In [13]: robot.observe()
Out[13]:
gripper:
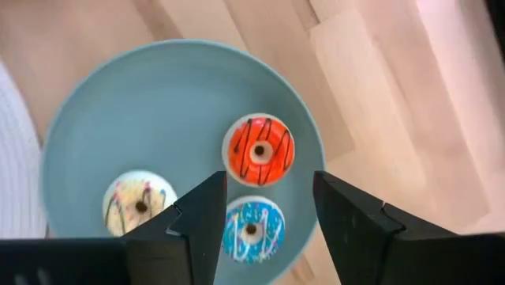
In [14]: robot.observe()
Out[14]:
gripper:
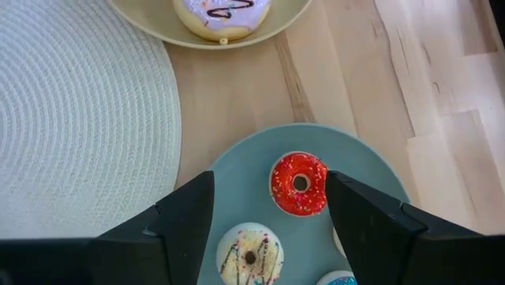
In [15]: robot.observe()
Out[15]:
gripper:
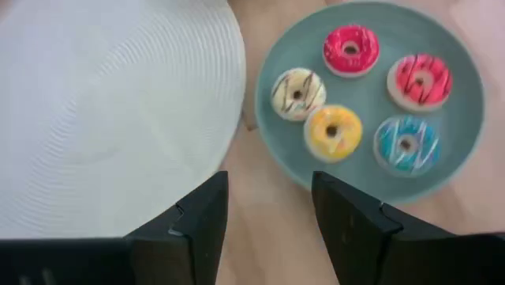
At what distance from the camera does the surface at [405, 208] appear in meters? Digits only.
0.207

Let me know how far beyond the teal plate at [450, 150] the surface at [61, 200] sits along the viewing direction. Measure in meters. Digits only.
0.058

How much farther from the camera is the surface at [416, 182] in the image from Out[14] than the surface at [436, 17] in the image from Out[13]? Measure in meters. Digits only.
0.033

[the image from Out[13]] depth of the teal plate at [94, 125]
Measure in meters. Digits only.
0.170

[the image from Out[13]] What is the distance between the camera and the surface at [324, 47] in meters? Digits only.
0.186

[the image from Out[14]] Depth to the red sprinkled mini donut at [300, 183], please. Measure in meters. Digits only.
0.193

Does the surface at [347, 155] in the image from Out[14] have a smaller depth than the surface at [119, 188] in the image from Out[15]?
yes

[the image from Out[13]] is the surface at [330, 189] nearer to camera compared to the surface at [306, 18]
yes

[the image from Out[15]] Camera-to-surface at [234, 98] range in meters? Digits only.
0.252

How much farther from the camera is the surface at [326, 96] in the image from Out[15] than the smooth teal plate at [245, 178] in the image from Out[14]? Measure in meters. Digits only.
0.033

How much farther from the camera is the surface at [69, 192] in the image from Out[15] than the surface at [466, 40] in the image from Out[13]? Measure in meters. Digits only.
0.064

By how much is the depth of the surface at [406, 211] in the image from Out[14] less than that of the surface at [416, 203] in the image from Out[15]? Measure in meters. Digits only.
0.137

